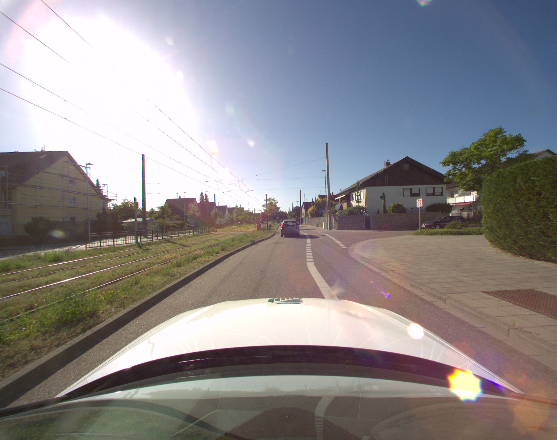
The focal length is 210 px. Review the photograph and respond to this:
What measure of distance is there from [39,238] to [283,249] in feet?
82.9

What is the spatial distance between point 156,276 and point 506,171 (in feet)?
34.9

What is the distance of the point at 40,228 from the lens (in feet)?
67.1

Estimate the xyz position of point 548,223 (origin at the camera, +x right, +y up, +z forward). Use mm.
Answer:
(6734, -124, 5269)

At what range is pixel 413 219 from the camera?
2468 centimetres

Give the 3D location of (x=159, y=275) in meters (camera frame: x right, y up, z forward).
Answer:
(-3.33, -1.53, 5.66)

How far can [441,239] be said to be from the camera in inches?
472

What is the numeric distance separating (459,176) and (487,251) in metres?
8.86

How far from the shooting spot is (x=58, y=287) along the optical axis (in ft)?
16.4

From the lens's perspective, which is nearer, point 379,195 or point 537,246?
point 537,246

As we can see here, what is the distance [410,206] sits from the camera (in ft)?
97.0

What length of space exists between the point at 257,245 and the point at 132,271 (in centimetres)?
670

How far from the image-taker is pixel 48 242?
67.6ft

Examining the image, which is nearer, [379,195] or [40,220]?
[40,220]

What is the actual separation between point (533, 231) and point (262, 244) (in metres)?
11.0

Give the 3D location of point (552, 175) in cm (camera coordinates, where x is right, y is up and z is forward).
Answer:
(663, 105, 512)

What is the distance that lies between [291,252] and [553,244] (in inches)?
305

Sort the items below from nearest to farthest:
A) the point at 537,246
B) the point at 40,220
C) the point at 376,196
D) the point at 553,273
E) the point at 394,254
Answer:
1. the point at 553,273
2. the point at 537,246
3. the point at 394,254
4. the point at 40,220
5. the point at 376,196

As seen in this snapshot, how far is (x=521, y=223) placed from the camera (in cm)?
585

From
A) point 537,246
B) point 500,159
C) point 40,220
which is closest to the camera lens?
point 537,246

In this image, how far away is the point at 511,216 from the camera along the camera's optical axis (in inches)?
240

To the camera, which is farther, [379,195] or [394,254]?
[379,195]

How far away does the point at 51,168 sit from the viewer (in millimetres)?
26635
